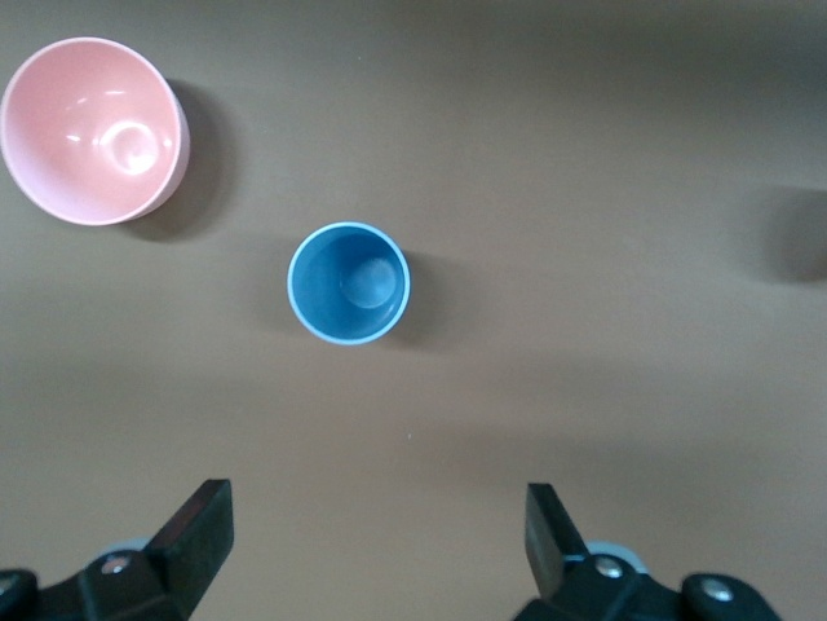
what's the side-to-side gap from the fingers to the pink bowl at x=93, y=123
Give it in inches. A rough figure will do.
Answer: Left 10 inches.
